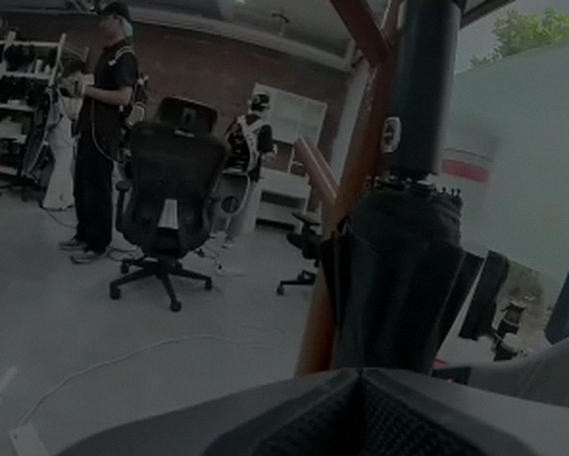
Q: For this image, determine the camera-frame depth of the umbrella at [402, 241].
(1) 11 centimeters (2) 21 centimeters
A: 1
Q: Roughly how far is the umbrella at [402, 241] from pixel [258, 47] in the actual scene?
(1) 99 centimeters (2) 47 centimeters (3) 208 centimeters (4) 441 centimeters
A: 4
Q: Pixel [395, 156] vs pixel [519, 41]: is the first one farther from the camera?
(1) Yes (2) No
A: 2
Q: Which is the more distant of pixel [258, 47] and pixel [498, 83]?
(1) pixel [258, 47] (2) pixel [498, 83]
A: 1
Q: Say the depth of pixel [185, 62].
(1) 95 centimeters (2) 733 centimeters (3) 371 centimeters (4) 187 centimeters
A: 3
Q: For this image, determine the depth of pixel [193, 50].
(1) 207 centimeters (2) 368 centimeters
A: 2
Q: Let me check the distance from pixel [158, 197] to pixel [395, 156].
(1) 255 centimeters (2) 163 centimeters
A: 2
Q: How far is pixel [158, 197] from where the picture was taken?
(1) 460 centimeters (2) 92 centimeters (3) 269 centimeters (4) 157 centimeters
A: 4
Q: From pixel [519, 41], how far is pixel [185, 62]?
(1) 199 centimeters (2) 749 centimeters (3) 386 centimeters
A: 3
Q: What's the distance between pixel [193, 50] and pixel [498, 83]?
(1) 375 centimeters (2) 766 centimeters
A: 1
